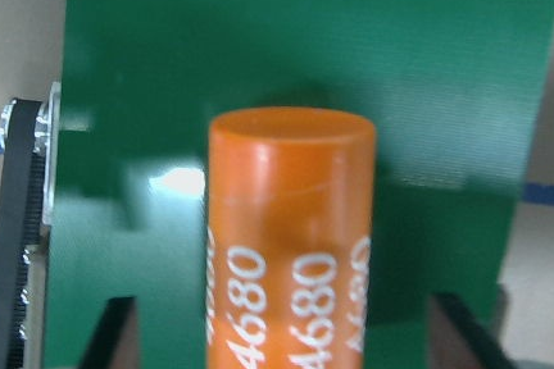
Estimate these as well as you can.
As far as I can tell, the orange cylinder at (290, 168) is 14.5 cm from the camera.
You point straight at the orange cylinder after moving 0.2 cm to the right and 4.4 cm up.
